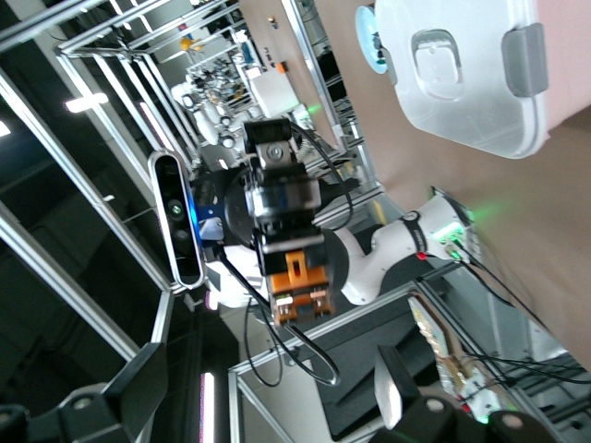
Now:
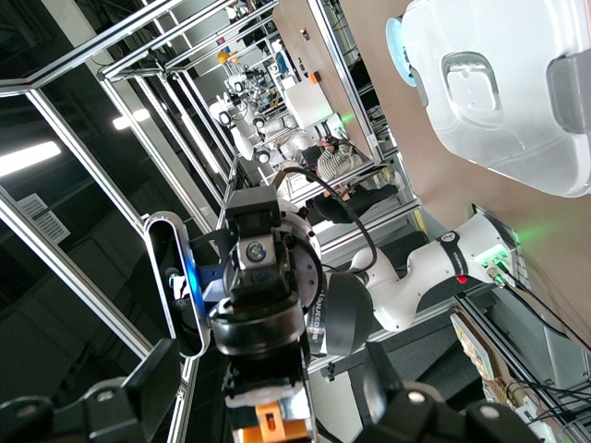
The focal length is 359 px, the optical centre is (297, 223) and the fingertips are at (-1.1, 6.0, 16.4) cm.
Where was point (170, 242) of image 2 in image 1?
[174, 176]
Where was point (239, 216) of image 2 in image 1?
[257, 128]
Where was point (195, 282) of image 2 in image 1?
[195, 216]
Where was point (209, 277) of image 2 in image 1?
[205, 215]
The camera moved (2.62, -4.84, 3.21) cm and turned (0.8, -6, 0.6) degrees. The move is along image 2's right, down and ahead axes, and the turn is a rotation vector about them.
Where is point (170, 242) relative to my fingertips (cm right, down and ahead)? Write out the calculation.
In image 1: (174, 176)
Lens distortion: small
Without the rotation = (174, 176) rotated by (-0.8, 6, -0.6) degrees = (214, 183)
Parallax in y = 183 − 242 = -59 px
Pixels from centre = 183 − 223 = -40 px
Depth = (focal length × move down − pixels from centre × move ahead) ÷ parallax = (359 × (-4.84) − (-40) × 3.21) ÷ (-59) = (-1737.56 − (-128.4)) ÷ (-59) = -1609.16 ÷ (-59) = 27.3 cm
Right of the camera ≈ -9.8 cm
Down from the camera ≈ 1.5 cm
Offset = (right, down, depth) − fingertips = (-9.8, 1.5, 27.3) − (-1.1, 6.0, 16.4) = (-8.7, -4.5, 10.9) cm
Between the fingers? no
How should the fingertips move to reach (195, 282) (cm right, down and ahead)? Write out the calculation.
In image 1: (195, 216)
Lens distortion: small
Without the rotation = (195, 216) rotated by (-0.8, 6, -0.6) degrees = (235, 222)
Parallax in y = 222 − 282 = -60 px
Pixels from centre = 222 − 223 = -1 px
Depth = (focal length × move down − pixels from centre × move ahead) ÷ parallax = (359 × (-4.84) − (-1) × 3.21) ÷ (-60) = (-1737.56 − (-3.21)) ÷ (-60) = -1734.35 ÷ (-60) = 28.9 cm
Right of the camera = (x − centre x) × depth ÷ focal length = (195 − 297) × 28.9 ÷ 359 = -8.2 cm
Down from the camera = (y − centre y) × depth ÷ focal length = (282 − 223) × 28.9 ÷ 359 = 4.7 cm
Offset = (right, down, depth) − fingertips = (-8.2, 4.7, 28.9) − (-1.1, 6.0, 16.4) = (-7.1, -1.3, 12.5) cm
Between the fingers? no
